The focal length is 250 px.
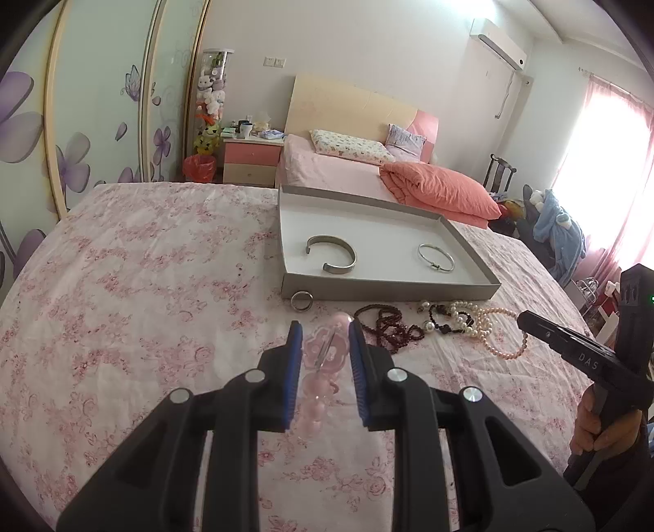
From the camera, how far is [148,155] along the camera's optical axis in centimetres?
110.3

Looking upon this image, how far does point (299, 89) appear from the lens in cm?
169.8

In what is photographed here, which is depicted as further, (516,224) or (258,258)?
(516,224)

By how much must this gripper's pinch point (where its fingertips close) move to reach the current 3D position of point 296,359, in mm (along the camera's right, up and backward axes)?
(-11, 0, 40)

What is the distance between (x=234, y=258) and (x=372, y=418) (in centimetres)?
25.0

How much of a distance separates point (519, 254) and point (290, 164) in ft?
4.516

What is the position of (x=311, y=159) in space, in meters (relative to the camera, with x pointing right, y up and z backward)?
(-0.097, 0.706, -1.552)

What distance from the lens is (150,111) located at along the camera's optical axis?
95.4 cm

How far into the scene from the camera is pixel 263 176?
187.3cm

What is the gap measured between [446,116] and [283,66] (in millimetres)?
1726

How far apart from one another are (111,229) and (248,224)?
0.208 m

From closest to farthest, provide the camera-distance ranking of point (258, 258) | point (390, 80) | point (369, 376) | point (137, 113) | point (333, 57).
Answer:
point (369, 376), point (258, 258), point (137, 113), point (333, 57), point (390, 80)

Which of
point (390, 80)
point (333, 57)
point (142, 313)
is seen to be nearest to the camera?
point (142, 313)

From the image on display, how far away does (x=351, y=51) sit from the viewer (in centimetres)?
156.2

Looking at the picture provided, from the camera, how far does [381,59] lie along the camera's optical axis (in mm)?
1636

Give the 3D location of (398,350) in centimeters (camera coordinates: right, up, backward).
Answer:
(7.3, -8.3, -23.5)

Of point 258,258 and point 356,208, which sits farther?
point 356,208

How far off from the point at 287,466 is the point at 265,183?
6.616ft

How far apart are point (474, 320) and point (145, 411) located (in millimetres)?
378

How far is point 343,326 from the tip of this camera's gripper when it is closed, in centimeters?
1.1

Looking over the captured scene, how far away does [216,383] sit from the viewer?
6.50 inches

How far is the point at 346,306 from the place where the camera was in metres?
0.264

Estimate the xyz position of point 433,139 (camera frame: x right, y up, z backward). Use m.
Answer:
(1.102, 1.308, -2.169)

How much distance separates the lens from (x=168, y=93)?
1117mm

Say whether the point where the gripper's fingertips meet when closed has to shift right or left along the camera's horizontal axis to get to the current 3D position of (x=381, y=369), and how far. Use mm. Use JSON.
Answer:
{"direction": "right", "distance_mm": 19}

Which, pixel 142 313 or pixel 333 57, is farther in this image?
pixel 333 57

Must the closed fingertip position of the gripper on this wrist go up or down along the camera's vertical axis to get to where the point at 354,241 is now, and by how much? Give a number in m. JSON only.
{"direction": "up", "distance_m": 0.071}
